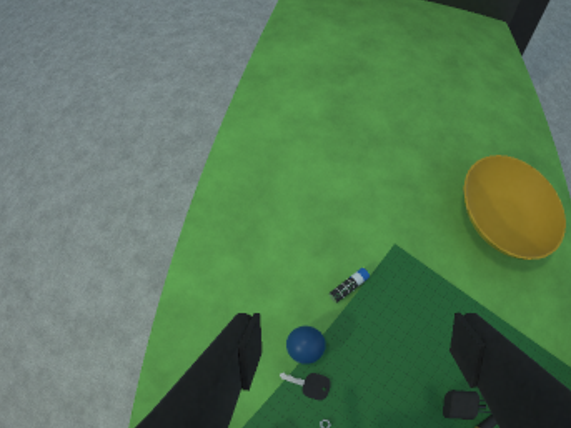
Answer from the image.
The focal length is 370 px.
How much distance separates the camera from the key @ (312,385)?
A. 16.1 cm
B. 53.5 cm
C. 24.0 cm
D. 35.8 cm
D

Determine whether the battery @ (348,285) is positioned at a distance of less than 80 cm from the camera.
A. No
B. Yes
B

Need depth of the bowl @ (513,207) from the camera.
A. 46.4 cm
B. 67.2 cm
A

In this picture, how far from the camera is the charger @ (461,405)?
A. 186.1 cm
B. 31.8 cm
C. 57.3 cm
D. 103.3 cm
B

At what distance from the camera does the point at (448,5) appear?
A. 76.0 cm
B. 139.3 cm
A

Depth comparison between the point at (262,209) and the ball @ (305,345): which is farther?
A. the ball @ (305,345)
B. the point at (262,209)
B

